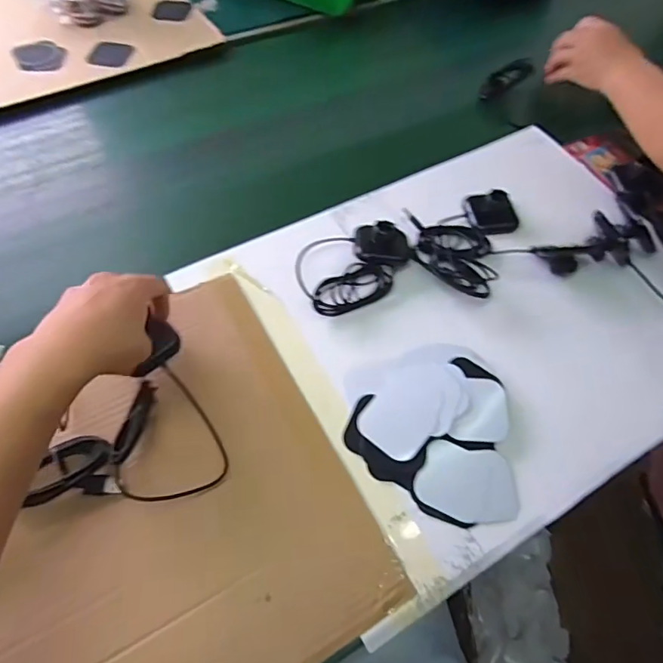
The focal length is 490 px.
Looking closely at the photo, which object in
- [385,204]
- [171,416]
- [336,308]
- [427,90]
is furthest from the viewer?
[427,90]

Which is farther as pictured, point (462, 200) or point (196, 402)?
point (462, 200)

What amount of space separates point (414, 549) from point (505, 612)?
26.30 inches

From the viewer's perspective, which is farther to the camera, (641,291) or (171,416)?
(641,291)

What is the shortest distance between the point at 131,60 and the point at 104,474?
588 millimetres

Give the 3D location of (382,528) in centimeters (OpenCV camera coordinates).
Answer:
(4.1, 15.9, 39.7)

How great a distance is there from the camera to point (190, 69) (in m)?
0.69

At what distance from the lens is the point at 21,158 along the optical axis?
59.1 centimetres

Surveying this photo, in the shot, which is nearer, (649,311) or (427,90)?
(649,311)

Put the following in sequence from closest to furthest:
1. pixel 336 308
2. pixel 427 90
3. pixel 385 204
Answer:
pixel 336 308 → pixel 385 204 → pixel 427 90

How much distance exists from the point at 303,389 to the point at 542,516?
0.745 ft

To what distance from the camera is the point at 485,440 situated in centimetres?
42.3

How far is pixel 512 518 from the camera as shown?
40.1cm

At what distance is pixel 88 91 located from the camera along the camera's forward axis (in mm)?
655

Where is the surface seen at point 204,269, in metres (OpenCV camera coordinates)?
(-0.132, -0.065, 0.510)

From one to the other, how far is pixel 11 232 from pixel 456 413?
20.30 inches

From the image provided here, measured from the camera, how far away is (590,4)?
0.98 m

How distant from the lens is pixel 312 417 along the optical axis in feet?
1.43

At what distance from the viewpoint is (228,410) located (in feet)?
1.43

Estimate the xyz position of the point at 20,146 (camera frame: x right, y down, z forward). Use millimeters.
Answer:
(-380, -226, 602)

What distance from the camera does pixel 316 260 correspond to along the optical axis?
19.78 inches

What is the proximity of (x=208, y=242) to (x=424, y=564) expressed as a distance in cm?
44.4

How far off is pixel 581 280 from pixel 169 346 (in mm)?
429
